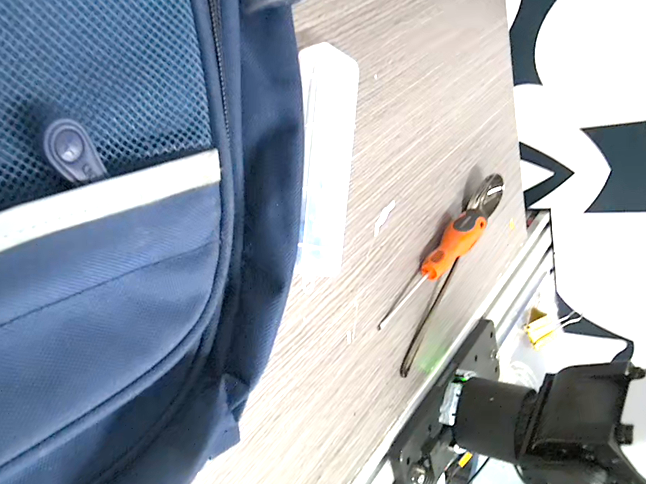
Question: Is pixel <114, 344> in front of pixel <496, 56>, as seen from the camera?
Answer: Yes

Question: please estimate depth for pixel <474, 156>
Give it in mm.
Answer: Pixel <474, 156> sits 550 millimetres from the camera.

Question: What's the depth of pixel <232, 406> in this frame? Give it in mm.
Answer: Relative to the camera, pixel <232, 406> sits at a depth of 200 millimetres.

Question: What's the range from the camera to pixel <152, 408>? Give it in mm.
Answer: In camera coordinates, pixel <152, 408> has a depth of 168 millimetres.

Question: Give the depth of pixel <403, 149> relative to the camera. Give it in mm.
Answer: The distance from the camera to pixel <403, 149> comes out to 440 millimetres.

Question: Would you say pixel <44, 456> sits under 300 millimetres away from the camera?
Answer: Yes

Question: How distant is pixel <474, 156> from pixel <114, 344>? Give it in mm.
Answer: The Euclidean distance from pixel <114, 344> to pixel <474, 156> measures 461 millimetres.

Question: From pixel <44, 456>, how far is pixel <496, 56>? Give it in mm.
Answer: From pixel <44, 456> to pixel <496, 56> it is 563 millimetres.

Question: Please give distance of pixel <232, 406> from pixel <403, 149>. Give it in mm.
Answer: A string stretched from pixel <232, 406> to pixel <403, 149> would measure 288 millimetres.

